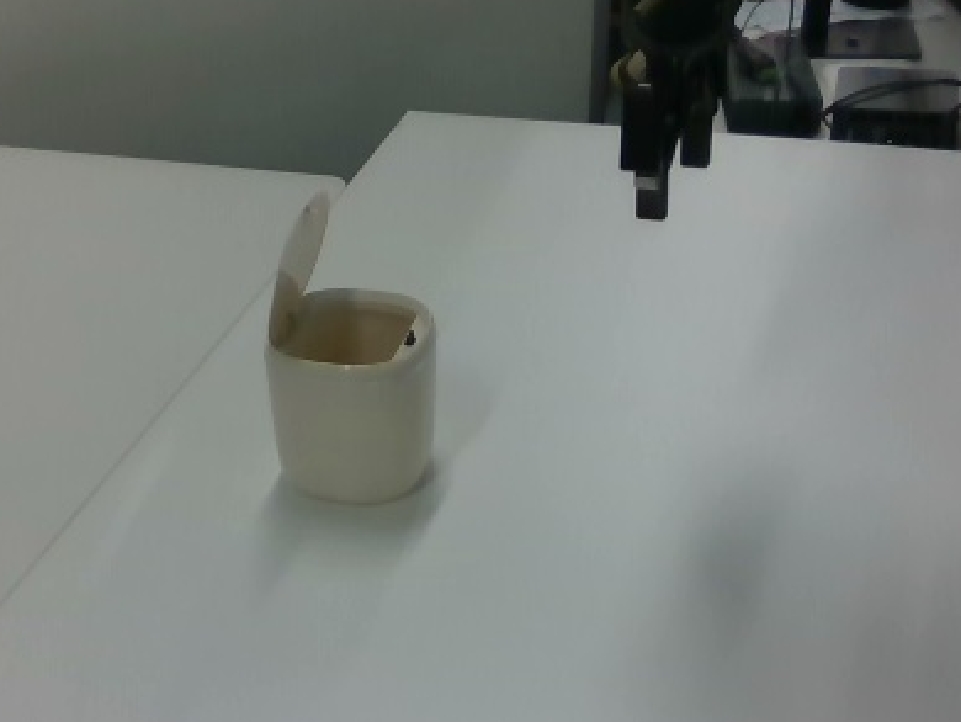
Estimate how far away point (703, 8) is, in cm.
98.7
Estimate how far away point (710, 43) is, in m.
1.003
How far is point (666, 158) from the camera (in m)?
1.034
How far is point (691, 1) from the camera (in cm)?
98.3
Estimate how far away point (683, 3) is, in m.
0.985
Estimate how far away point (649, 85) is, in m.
1.014
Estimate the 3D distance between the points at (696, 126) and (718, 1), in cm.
13.4
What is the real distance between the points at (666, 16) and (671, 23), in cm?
0.6
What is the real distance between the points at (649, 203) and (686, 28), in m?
0.121
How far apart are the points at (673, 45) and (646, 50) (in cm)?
1.9
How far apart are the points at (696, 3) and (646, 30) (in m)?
0.037
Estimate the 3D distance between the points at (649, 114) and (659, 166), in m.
0.037
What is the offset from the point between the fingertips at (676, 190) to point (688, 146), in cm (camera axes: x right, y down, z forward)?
1.4, -3.8, 2.2
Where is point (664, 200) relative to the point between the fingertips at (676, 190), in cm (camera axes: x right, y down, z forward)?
-2.0, 1.7, -4.6
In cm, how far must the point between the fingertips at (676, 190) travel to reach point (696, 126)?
5.3
